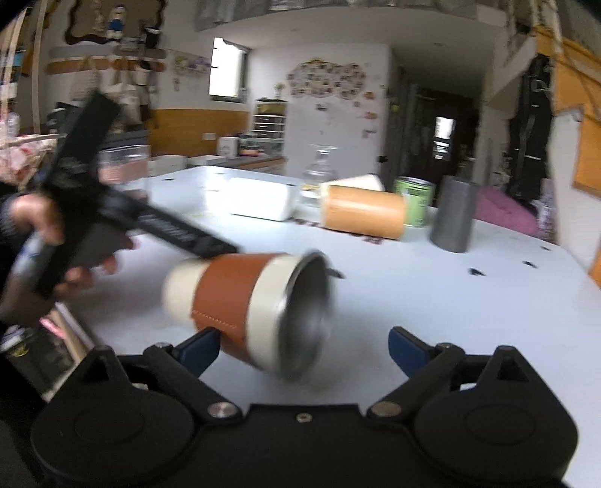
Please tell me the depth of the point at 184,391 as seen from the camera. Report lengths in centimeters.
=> 6.1 cm.
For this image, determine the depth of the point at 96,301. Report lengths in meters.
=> 0.217 m.
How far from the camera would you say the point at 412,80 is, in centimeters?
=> 344.1 cm.
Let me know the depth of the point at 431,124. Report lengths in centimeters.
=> 394.4 cm.
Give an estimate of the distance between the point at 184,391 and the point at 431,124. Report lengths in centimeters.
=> 498.5 cm.
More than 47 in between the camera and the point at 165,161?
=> Yes.
